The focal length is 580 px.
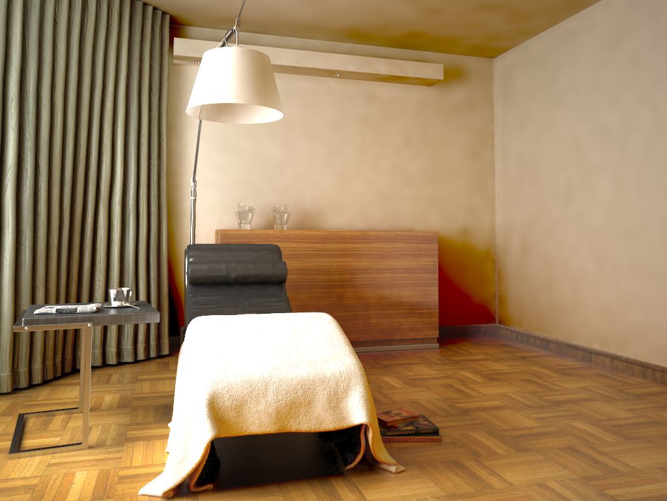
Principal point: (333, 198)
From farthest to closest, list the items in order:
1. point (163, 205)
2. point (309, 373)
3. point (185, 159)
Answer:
point (185, 159) > point (163, 205) > point (309, 373)

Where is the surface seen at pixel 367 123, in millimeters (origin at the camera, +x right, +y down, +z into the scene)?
(283, -631, 4846)

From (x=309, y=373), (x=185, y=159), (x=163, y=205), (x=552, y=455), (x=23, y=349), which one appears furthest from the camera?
(x=185, y=159)

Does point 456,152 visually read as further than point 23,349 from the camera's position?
Yes

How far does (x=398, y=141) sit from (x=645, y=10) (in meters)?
2.04

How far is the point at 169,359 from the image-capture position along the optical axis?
3970mm

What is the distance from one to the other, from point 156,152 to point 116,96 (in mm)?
467

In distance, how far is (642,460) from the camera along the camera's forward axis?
7.17ft

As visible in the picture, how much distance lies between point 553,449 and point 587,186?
223cm

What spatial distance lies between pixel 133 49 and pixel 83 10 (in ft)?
1.38

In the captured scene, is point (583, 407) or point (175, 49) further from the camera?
point (175, 49)

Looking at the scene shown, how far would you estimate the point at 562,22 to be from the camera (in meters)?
4.33

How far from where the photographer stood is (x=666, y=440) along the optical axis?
2409mm

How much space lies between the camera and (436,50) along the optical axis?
5010 millimetres

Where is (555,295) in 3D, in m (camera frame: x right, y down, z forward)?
(1.67, 0.72, 4.32)

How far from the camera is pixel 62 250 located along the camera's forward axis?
135 inches

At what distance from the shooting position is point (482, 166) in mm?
5131

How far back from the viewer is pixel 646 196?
3.54 m

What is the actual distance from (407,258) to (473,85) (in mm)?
1785

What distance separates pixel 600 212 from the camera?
3.90 meters

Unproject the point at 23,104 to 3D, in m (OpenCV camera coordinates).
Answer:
(-1.73, -0.52, 3.22)

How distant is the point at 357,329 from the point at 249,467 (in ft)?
7.20

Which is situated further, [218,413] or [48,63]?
[48,63]
